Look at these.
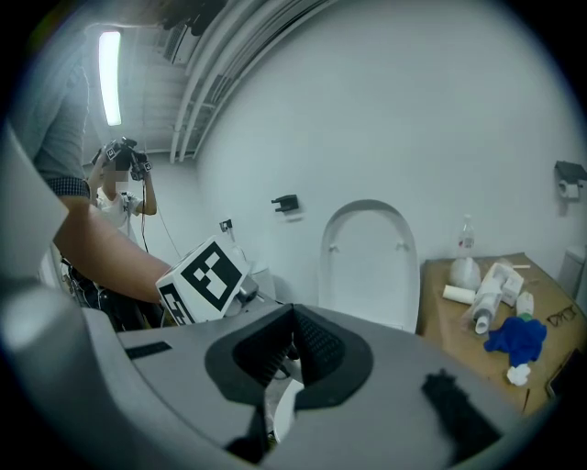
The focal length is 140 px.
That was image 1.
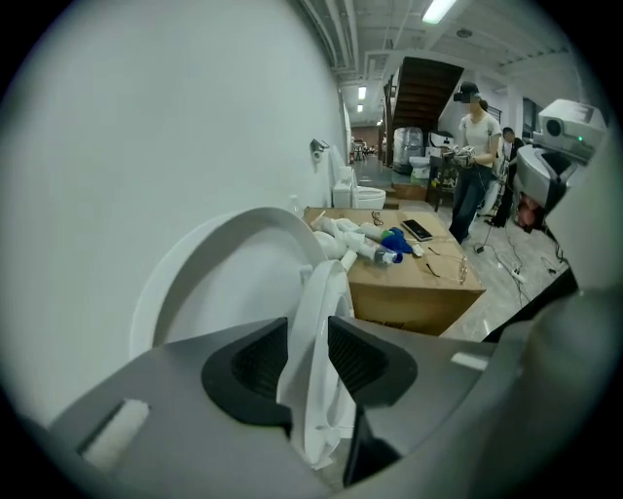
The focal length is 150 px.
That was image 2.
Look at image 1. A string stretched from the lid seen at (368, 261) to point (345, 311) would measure 24.6 cm.
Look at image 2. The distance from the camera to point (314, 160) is 102.5 cm.
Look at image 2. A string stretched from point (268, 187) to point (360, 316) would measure 61.5 cm.
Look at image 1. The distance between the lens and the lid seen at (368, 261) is 48.0 cm.
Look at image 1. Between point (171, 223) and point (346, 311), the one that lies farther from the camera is point (171, 223).
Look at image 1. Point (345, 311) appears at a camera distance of 53.5 cm.
